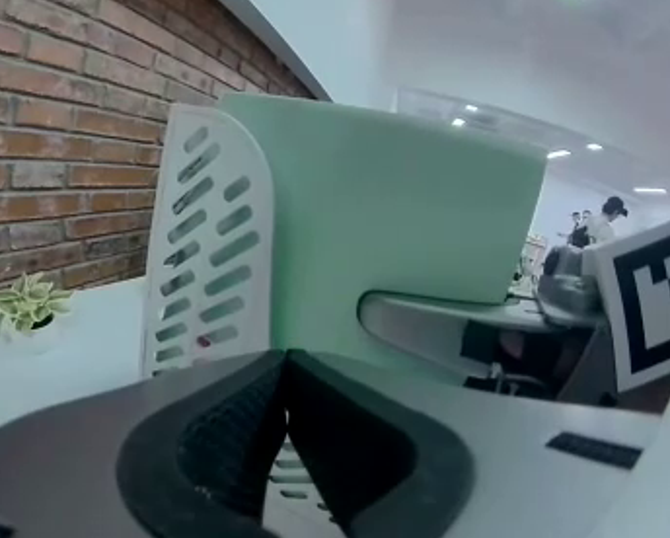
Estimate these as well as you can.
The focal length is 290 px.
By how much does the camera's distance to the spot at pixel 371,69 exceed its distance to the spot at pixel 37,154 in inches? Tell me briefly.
Depth difference is 73.6 inches.

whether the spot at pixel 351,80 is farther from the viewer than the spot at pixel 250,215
Yes

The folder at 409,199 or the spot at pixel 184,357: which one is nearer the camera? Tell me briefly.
The folder at 409,199 sits closer.

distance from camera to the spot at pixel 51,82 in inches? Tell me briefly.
Roughly 11.7 inches.

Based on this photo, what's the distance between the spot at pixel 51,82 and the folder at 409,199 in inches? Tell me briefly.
Best guess: 24.1 inches.

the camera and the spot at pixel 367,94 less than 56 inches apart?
No

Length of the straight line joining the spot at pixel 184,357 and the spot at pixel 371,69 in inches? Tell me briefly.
Roughly 106.7 inches in a straight line.

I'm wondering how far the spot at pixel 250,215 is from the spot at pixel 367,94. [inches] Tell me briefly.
That's roughly 105.9 inches.

